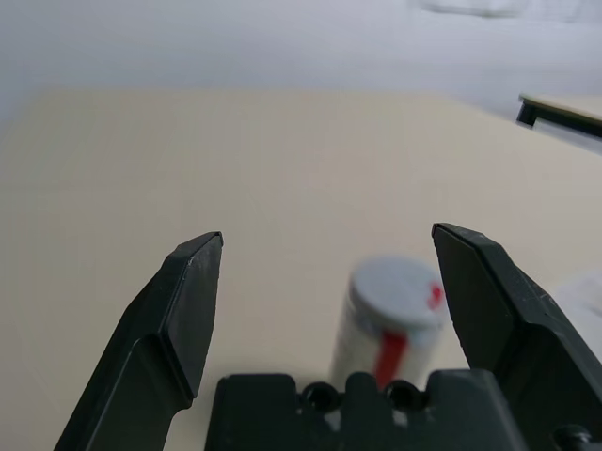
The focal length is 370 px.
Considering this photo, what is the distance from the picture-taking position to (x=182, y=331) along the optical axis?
0.086m

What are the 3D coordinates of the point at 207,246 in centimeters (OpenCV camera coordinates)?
(-2.8, 0.6, 11.1)

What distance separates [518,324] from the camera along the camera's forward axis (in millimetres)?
77

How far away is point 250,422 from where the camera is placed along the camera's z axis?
2.24 inches

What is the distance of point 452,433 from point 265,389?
30 mm

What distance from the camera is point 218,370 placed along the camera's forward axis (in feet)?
0.812

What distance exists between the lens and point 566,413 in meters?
0.068

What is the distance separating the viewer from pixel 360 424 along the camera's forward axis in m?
0.056

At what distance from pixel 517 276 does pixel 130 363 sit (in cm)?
8.7

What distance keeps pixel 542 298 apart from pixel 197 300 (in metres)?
0.083

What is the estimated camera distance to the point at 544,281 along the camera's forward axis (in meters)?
0.384

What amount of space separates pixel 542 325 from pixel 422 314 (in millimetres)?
82

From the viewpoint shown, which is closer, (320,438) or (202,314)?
(320,438)

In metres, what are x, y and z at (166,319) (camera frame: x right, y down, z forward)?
(-0.029, 0.020, 0.079)

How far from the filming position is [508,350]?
80 millimetres

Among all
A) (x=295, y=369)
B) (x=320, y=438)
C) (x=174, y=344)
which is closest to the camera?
(x=320, y=438)

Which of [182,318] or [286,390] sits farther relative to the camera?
[182,318]

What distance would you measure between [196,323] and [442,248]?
0.255 ft

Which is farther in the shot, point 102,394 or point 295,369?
point 295,369

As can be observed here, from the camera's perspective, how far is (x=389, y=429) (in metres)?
0.056

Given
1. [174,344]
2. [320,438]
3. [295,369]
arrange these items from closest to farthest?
[320,438] → [174,344] → [295,369]

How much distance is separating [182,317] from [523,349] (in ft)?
0.249

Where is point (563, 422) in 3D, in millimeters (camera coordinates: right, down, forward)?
(48, 36, 68)
